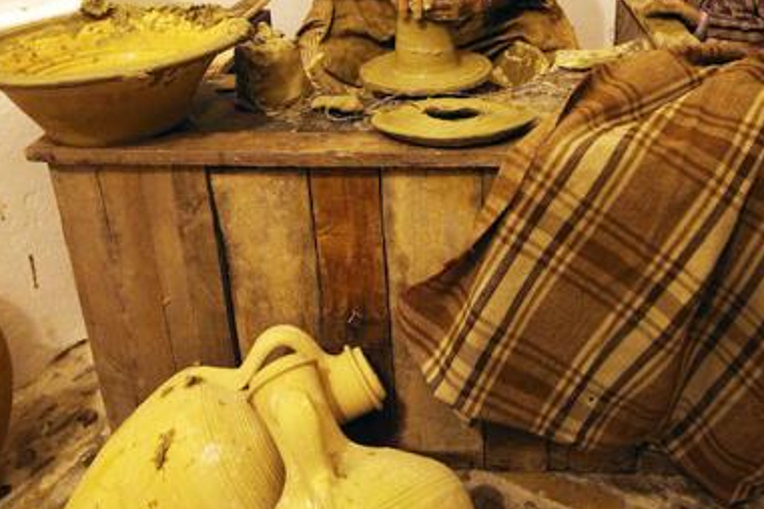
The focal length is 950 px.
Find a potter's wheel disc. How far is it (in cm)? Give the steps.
Pixel: (452, 121)
Opposite edges: (373, 123), (534, 121)
Size in pixels = √((534 - 373)² + (123 - 121)²) = 161 px
Actual size ≈ 28.2 cm
Distance from the camera = focal length × actual size / size in pixels = 950 × 28.2 / 161 = 166.4 cm
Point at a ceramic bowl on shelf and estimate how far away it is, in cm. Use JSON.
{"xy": [101, 65], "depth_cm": 182.7}
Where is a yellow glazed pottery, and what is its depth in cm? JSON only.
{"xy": [183, 487], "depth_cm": 147.3}
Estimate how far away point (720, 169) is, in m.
1.513
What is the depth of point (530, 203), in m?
1.549
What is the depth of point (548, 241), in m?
1.565
